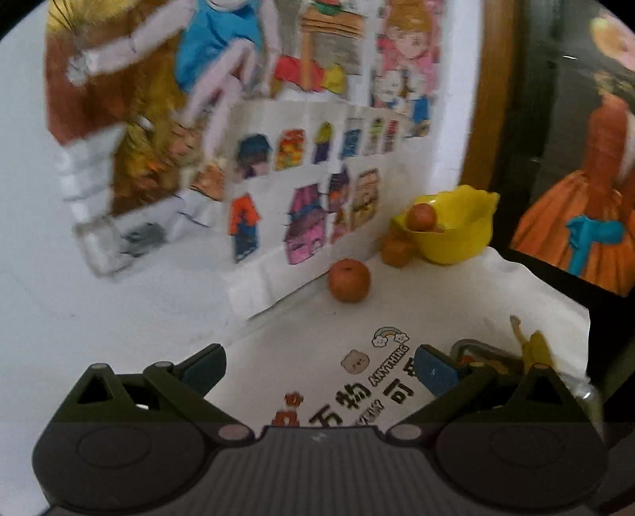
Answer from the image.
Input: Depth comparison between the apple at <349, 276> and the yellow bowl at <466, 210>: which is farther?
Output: yellow bowl
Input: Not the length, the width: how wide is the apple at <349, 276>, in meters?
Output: 0.066
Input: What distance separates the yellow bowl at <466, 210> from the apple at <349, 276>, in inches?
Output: 13.7
